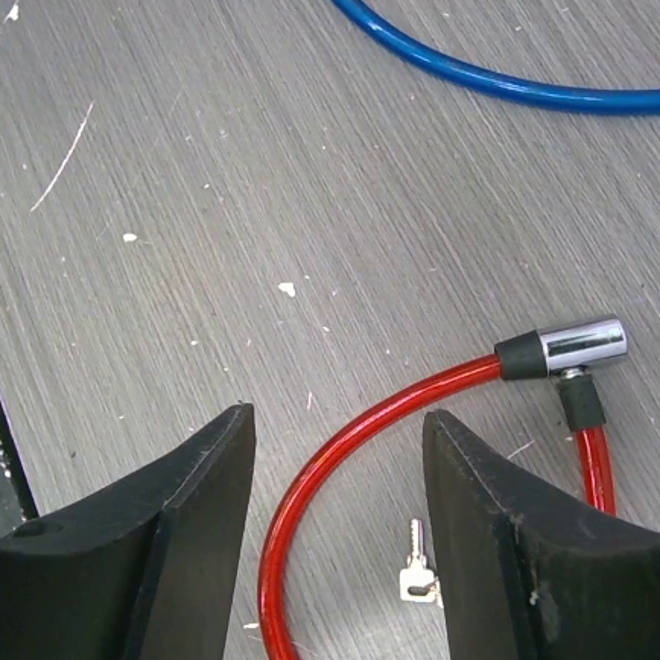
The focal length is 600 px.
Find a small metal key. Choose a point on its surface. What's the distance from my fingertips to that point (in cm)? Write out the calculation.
Where the fingertips would meet: at (337, 420), depth ≈ 14.9 cm
Small metal key: at (417, 581), depth ≈ 30.4 cm
Forward = object depth − fingertip depth = 30.4 − 14.9 = 15.5 cm
Right of the fingertips ≈ 3.8 cm
Down from the fingertips ≈ 10.1 cm
Total distance = √(forward² + right² + down²) = √(15.5² + 3.8² + 10.1²) = 18.9 cm
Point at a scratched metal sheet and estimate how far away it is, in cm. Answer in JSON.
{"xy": [437, 219], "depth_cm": 33.0}
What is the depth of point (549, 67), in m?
0.330
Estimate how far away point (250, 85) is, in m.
0.362
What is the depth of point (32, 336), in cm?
36.5
